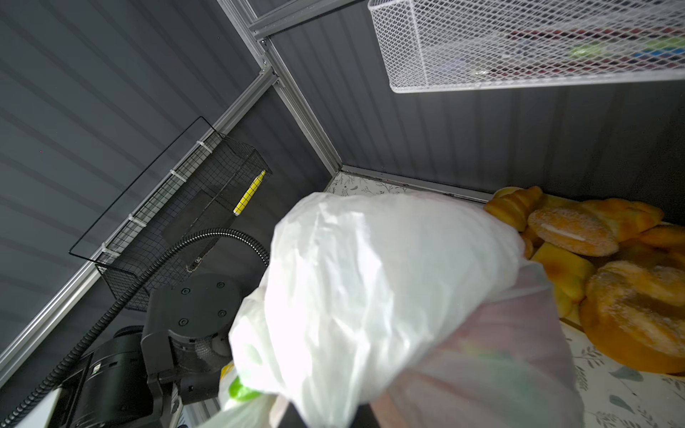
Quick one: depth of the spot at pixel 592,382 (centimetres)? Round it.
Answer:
Depth: 34 centimetres.
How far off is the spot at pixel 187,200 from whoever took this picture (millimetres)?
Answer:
It's roughly 591 millimetres from the lens.
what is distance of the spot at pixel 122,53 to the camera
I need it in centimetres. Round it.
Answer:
The spot at pixel 122,53 sits about 46 centimetres away.
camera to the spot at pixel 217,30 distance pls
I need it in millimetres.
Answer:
The depth is 557 millimetres.
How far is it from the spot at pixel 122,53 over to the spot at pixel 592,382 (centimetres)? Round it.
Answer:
Around 93 centimetres, point to point.
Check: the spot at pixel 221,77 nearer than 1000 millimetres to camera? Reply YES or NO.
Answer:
YES.
